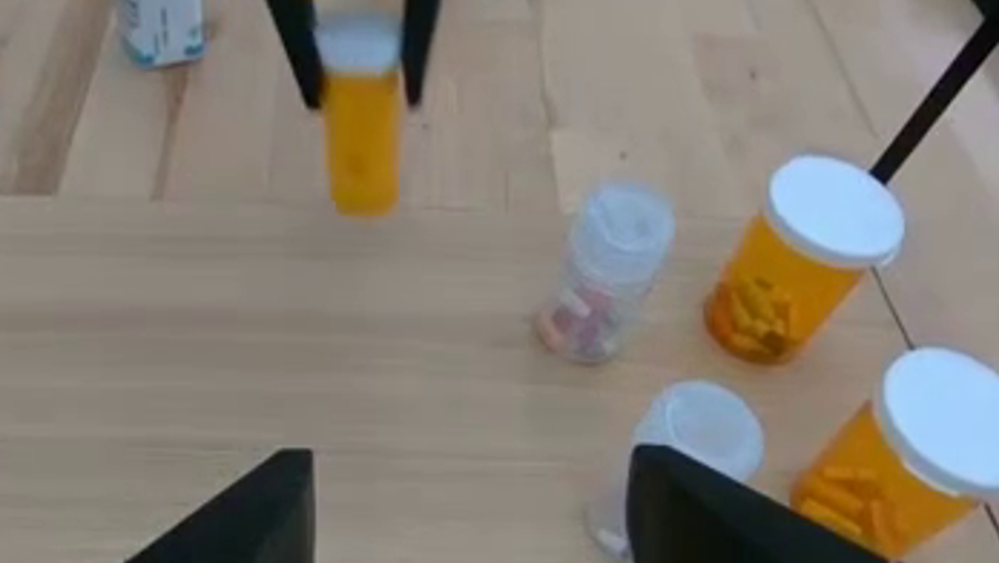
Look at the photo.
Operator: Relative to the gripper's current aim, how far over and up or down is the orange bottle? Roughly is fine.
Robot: 17mm to the left, 12mm up
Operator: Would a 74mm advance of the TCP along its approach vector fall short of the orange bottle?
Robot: yes
